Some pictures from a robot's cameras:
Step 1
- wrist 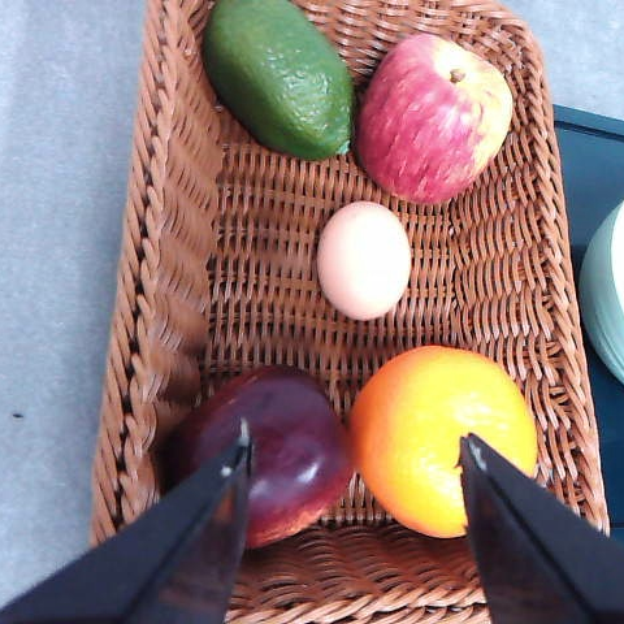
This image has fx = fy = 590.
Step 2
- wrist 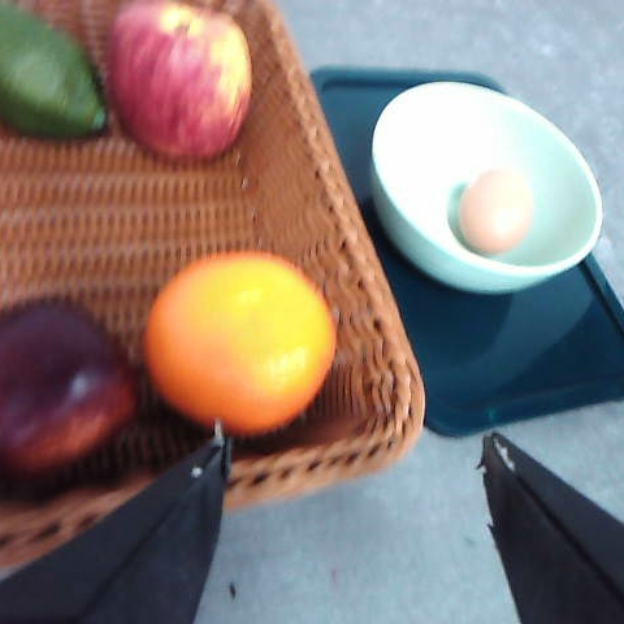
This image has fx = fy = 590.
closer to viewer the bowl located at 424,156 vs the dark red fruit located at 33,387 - The dark red fruit.
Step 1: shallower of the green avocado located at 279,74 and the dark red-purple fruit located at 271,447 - The dark red-purple fruit.
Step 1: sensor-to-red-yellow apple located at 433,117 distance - 10.3 in.
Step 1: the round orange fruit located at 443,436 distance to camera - 8.9 in.
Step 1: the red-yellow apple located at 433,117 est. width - 2.7 in.
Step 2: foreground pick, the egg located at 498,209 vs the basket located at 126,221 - The basket.
